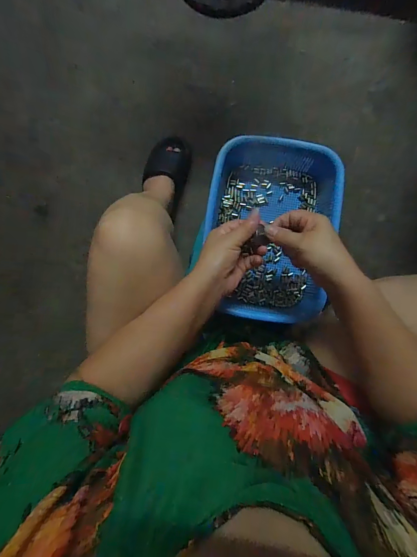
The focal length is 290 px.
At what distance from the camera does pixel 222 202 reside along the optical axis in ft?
1.742

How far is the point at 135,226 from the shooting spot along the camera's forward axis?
1.219 feet

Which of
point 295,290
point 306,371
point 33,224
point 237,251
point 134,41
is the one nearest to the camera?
point 237,251

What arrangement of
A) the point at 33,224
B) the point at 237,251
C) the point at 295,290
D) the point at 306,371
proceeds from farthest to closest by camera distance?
1. the point at 33,224
2. the point at 295,290
3. the point at 306,371
4. the point at 237,251

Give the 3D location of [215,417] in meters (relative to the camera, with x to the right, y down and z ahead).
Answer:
(0.007, 0.136, 0.288)

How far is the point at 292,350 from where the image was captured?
0.486m

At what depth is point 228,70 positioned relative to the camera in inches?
32.97

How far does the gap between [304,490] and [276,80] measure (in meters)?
0.961

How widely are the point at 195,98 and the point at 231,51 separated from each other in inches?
6.10

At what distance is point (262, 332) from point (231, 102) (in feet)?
2.274

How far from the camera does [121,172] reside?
837mm

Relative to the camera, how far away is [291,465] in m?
0.239

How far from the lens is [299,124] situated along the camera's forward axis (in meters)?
0.843

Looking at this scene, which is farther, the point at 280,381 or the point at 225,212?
the point at 225,212

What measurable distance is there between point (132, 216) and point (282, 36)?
2.536 ft

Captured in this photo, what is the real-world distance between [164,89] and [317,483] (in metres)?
0.927

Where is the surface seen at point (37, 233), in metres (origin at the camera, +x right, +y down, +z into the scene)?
(-0.491, -0.129, 0.844)

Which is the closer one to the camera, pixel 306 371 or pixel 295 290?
pixel 306 371

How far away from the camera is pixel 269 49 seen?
81.3cm

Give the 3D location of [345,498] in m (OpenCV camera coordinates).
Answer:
(0.102, 0.163, 0.217)

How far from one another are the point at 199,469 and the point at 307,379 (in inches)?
10.43

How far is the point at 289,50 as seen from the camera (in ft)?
2.646

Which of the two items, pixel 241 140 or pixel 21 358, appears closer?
pixel 241 140
